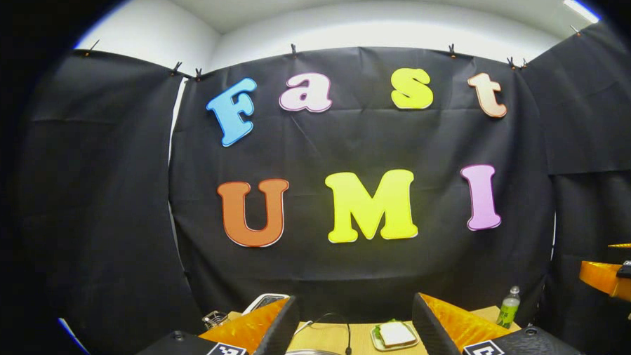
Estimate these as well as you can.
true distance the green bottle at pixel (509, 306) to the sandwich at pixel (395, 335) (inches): 14.2
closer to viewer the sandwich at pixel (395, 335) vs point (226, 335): point (226, 335)
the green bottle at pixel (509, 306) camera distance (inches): 13.6
